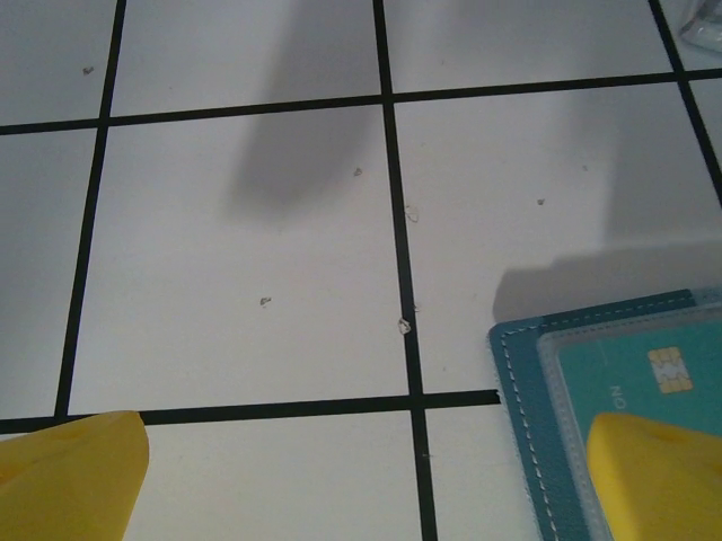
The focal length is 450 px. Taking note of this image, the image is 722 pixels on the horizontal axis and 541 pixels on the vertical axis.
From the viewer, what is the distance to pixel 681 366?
4.45 inches

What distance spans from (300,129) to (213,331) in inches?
2.86

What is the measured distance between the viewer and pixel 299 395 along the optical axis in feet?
0.404

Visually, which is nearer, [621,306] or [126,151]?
[621,306]

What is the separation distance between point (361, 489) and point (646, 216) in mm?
115

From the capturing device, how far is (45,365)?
12.9 centimetres

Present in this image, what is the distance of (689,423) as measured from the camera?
10.8 centimetres

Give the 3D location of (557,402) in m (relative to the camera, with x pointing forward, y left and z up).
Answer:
(0.114, -0.051, -0.033)

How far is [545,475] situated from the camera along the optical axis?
111 mm

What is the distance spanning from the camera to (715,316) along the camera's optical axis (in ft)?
0.390

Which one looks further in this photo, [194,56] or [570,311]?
[194,56]

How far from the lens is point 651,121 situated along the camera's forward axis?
14.5cm

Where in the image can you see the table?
(248,225)

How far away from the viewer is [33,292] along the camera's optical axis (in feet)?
0.447

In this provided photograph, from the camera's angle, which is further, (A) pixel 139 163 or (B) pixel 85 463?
(A) pixel 139 163

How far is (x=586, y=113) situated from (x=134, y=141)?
0.501 feet

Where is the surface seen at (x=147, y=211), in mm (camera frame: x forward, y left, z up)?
(143, 68, 20)

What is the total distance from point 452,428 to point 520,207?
0.069 meters
